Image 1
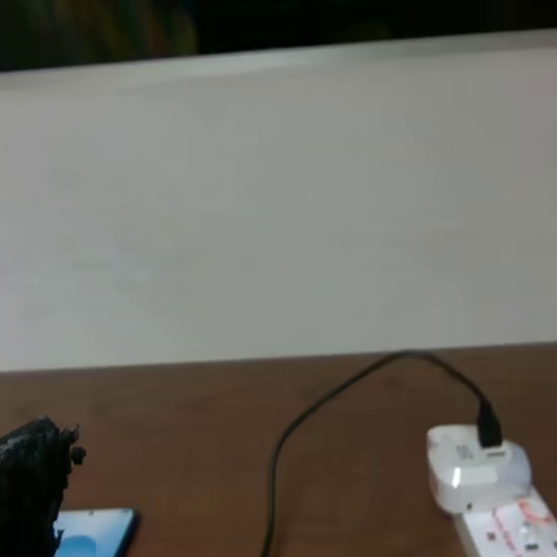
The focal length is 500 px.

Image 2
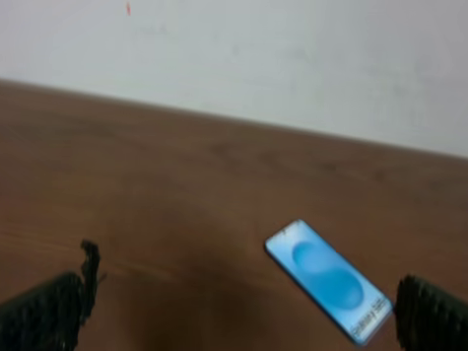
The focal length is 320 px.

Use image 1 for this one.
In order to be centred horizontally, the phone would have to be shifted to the right.
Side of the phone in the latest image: right.
